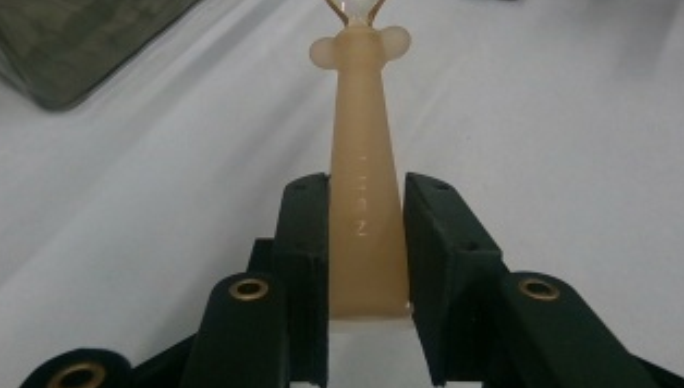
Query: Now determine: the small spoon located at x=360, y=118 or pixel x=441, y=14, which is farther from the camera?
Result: pixel x=441, y=14
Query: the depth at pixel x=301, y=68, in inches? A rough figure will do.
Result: 8
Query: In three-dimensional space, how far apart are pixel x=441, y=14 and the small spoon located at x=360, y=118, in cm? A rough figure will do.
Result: 15
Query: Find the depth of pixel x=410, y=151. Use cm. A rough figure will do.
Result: 18
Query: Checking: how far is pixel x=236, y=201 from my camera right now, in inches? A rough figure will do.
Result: 6
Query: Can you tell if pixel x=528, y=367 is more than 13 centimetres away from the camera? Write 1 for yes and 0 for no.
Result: 0
